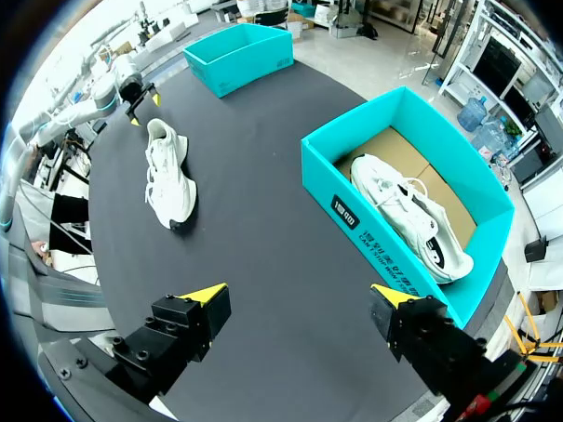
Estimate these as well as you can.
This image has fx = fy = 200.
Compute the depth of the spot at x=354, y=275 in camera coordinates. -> 323 millimeters
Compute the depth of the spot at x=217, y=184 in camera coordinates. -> 420 millimeters
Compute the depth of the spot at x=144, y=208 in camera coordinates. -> 429 millimeters
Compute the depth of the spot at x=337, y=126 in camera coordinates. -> 284 millimeters
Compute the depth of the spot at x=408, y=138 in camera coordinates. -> 387 millimeters
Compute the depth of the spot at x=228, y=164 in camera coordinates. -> 435 millimeters
